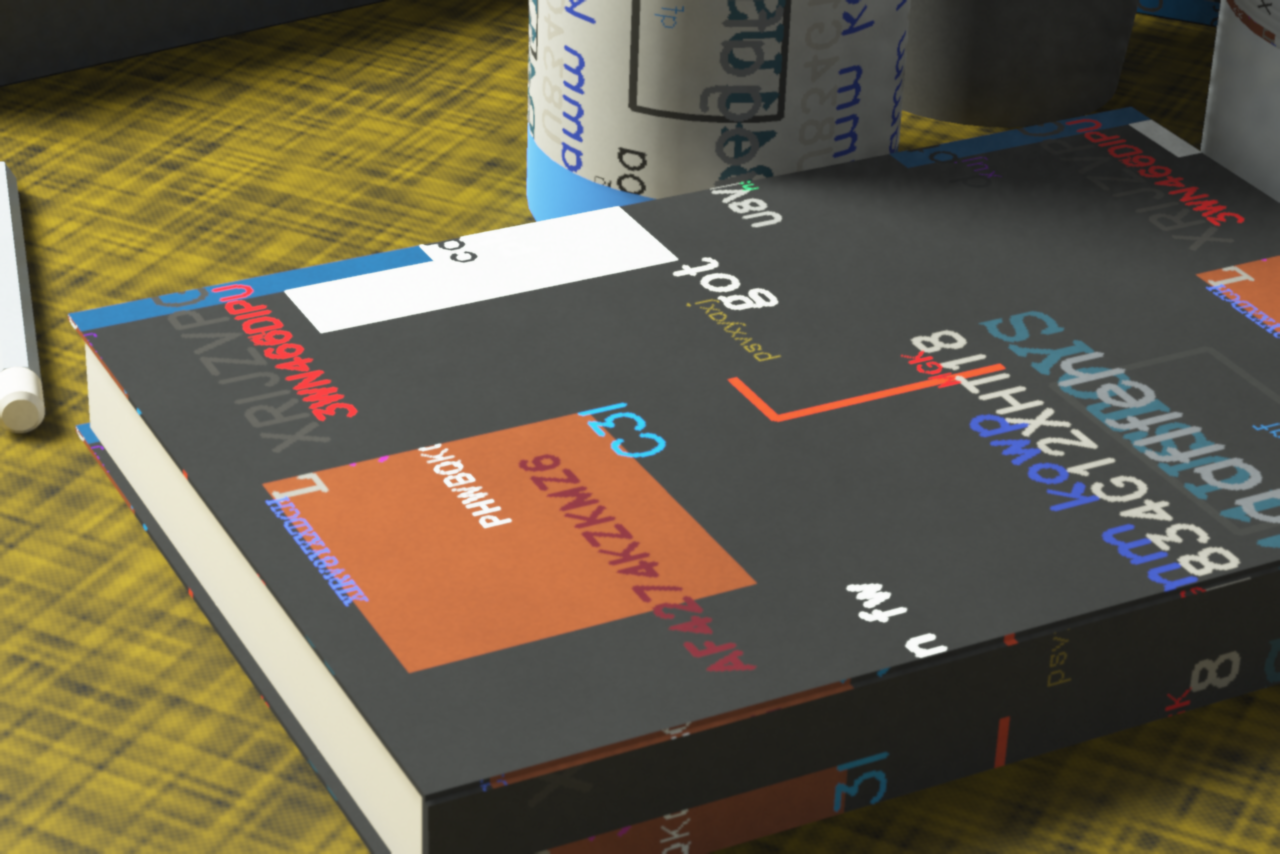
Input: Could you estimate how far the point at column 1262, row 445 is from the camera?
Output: The range from the camera to the point at column 1262, row 445 is 451 mm.
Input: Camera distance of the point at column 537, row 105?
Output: From the lens, the point at column 537, row 105 is about 544 mm away.
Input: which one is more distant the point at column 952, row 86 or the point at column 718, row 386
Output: From the camera's viewpoint, the farther of the point at column 952, row 86 and the point at column 718, row 386 is the point at column 952, row 86.
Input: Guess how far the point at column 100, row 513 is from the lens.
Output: In camera coordinates, the point at column 100, row 513 has a depth of 463 mm.
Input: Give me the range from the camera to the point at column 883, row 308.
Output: The depth of the point at column 883, row 308 is 484 mm.
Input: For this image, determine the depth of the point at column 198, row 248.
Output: The depth of the point at column 198, row 248 is 541 mm.
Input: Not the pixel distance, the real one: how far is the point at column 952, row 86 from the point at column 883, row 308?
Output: Going straight from the point at column 952, row 86 to the point at column 883, row 308 covers 121 mm.
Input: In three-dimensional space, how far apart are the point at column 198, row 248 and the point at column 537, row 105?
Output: As the crow flies, the point at column 198, row 248 to the point at column 537, row 105 is 65 mm.
